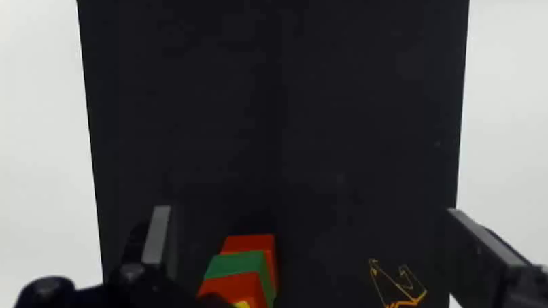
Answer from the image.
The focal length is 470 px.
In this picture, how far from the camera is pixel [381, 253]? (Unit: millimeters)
Approx. 488 mm
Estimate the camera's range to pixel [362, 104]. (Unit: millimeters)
Approx. 463 mm
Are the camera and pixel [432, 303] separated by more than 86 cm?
No
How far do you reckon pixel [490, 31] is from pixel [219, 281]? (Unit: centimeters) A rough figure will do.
Approx. 32 cm
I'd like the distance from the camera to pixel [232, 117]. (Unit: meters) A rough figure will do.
Approx. 0.47 m
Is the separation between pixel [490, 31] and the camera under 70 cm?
Yes
